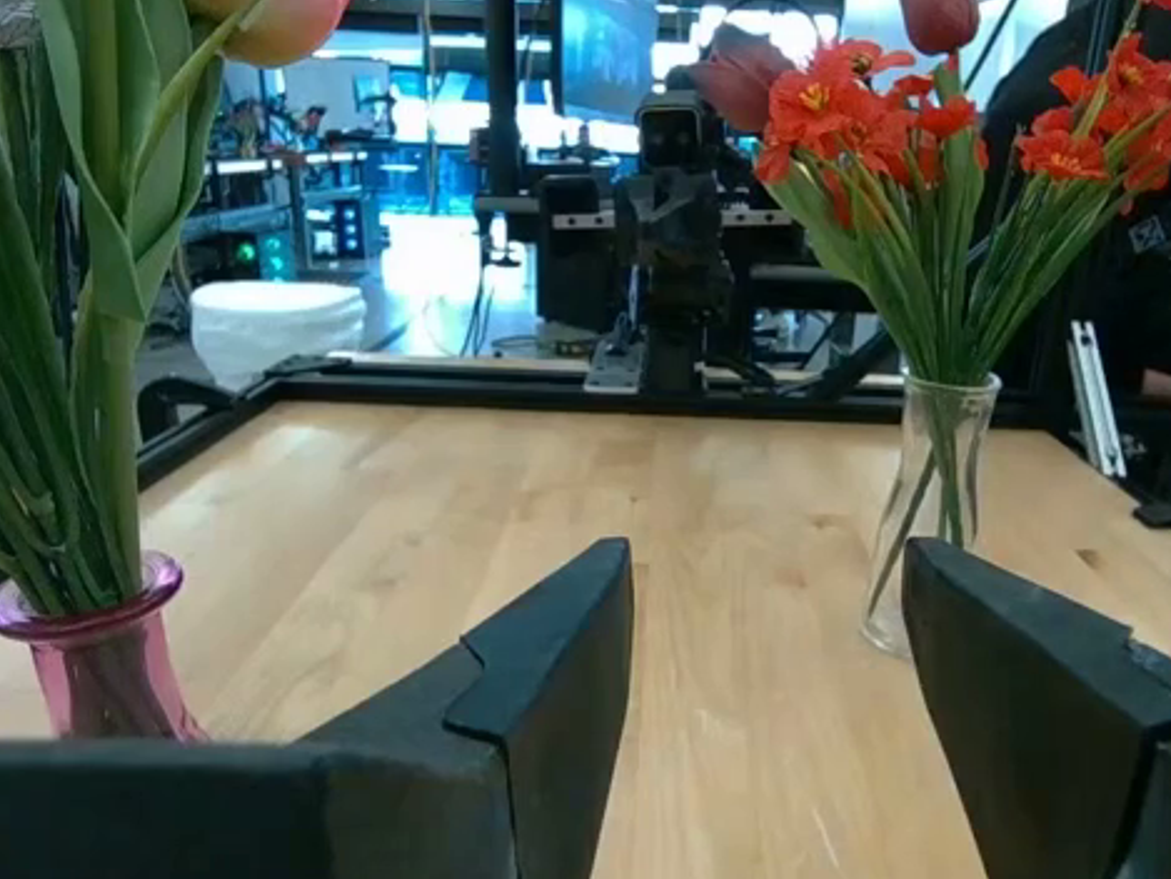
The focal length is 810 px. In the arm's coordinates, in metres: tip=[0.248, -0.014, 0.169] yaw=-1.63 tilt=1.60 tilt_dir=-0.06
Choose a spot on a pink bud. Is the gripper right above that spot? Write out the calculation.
Pink bud: at (293, 43)
Spot straight below the gripper: below the picture
Gap right in the picture ≈ -0.109 m
Gap up in the picture ≈ 0.112 m
Picture right, in the arm's axes = (cos(yaw), sin(yaw)) = (cos(-1.63), sin(-1.63)) = (-0.059, -0.998)
Picture up, in the arm's axes = (-sin(yaw), cos(yaw)) = (0.998, -0.059)
Move = gap right × picture right + gap up × picture up = -0.109 × (-0.059, -0.998) + 0.112 × (0.998, -0.059) = (0.118, 0.102) m
Target = tip + move = (0.248, -0.014) + (0.118, 0.102) = (0.366, 0.088) m
Distance to move = √(0.118² + 0.102²) = 0.156 m
Lined up (within 0.02 m)? 0.156 ≥ 0.02, so no
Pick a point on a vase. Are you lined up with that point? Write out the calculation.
Vase: at (930, 510)
Spot straight below the gripper: below the picture
Gap right in the picture ≈ 0.113 m
Gap up in the picture ≈ 0.281 m
Picture right, in the arm's axes = (cos(yaw), sin(yaw)) = (cos(-1.63), sin(-1.63)) = (-0.059, -0.998)
Picture up, in the arm's axes = (-sin(yaw), cos(yaw)) = (0.998, -0.059)
Move = gap right × picture right + gap up × picture up = 0.113 × (-0.059, -0.998) + 0.281 × (0.998, -0.059) = (0.274, -0.129) m
Target = tip + move = (0.248, -0.014) + (0.274, -0.129) = (0.522, -0.143) m
Distance to move = √(0.274² + (-0.129)²) = 0.303 m
Lined up (within 0.02 m)? 0.303 ≥ 0.02, so no
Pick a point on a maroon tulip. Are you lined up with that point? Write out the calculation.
Maroon tulip: at (930, 28)
Spot straight below the gripper: below the picture
Gap right in the picture ≈ 0.092 m
Gap up in the picture ≈ 0.312 m
Picture right, in the arm's axes = (cos(yaw), sin(yaw)) = (cos(-1.63), sin(-1.63)) = (-0.059, -0.998)
Picture up, in the arm's axes = (-sin(yaw), cos(yaw)) = (0.998, -0.059)
Move = gap right × picture right + gap up × picture up = 0.092 × (-0.059, -0.998) + 0.312 × (0.998, -0.059) = (0.306, -0.110) m
Target = tip + move = (0.248, -0.014) + (0.306, -0.110) = (0.554, -0.124) m
Distance to move = √(0.306² + (-0.110)²) = 0.325 m
Lined up (within 0.02 m)? 0.325 ≥ 0.02, so no
